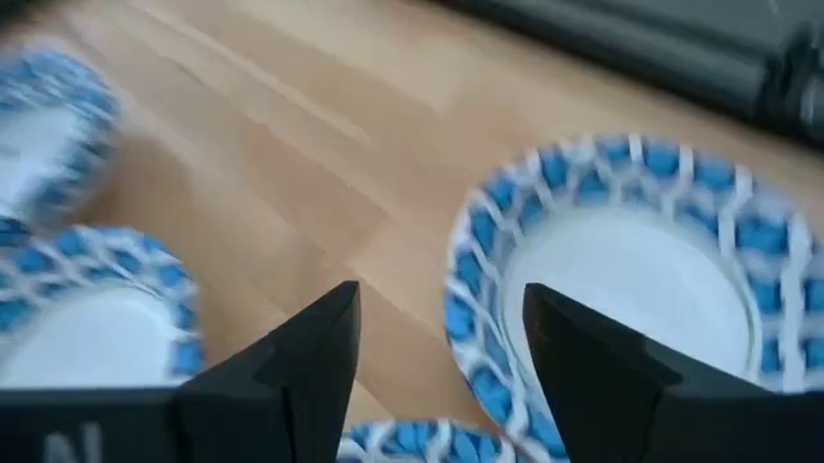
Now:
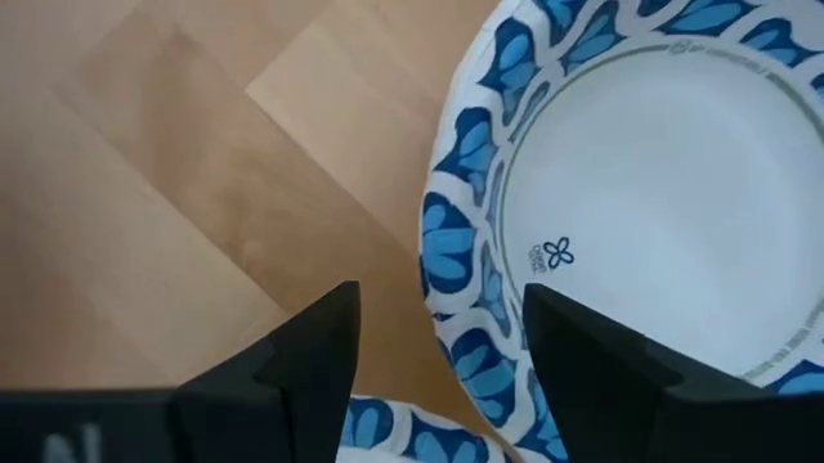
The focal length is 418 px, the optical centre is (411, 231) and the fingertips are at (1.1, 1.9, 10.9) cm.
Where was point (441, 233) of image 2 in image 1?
[453, 307]
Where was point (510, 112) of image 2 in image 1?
[489, 251]
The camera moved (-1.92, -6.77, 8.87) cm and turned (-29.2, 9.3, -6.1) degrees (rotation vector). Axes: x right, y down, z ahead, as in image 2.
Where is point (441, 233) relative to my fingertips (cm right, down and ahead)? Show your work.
In image 1: (453, 307)
Lens distortion: small
Corrected for the turn = (453, 307) rotated by (29.2, -9.3, 6.1) degrees = (387, 88)
Shift in y = 88 - 233 = -145 px
Pixels from centre = 88 - 231 = -143 px
Depth = (focal length · move down - pixels from centre · move ahead) / shift = (418 · (-6.77) - (-143) · 8.87) / (-145) = (-2829.86 - (-1268.41)) / (-145) = -1561.45 / (-145) = 10.8 cm
Right of the camera = (x - centre x) · depth / focal length = (441 - 411) · 10.8 / 418 = 0.8 cm
Down from the camera = (y - centre y) · depth / focal length = (233 - 231) · 10.8 / 418 = 0.1 cm
Offset = (right, down, depth) - fingertips = (0.8, 0.1, 10.8) - (1.1, 1.9, 10.9) = (-0.3, -1.8, -0.1) cm
Is that point where the fingertips would close? maybe
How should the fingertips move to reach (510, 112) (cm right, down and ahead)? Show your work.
In image 1: (489, 251)
Lens distortion: small
Corrected for the turn = (489, 251) rotated by (29.2, -9.3, 6.1) degrees = (433, 30)
Shift in y = 30 - 112 = -82 px
Pixels from centre = 30 - 231 = -201 px
Depth = (focal length · move down - pixels from centre · move ahead) / shift = (418 · (-6.77) - (-201) · 8.87) / (-82) = (-2829.86 - (-1782.87)) / (-82) = -1046.99 / (-82) = 12.8 cm
Right of the camera = (x - centre x) · depth / focal length = (510 - 411) · 12.8 / 418 = 3.0 cm
Down from the camera = (y - centre y) · depth / focal length = (112 - 231) · 12.8 / 418 = -3.6 cm
Offset = (right, down, depth) - fingertips = (3.0, -3.6, 12.8) - (1.1, 1.9, 10.9) = (1.9, -5.5, 1.9) cm
Is that point where the fingertips would close? no
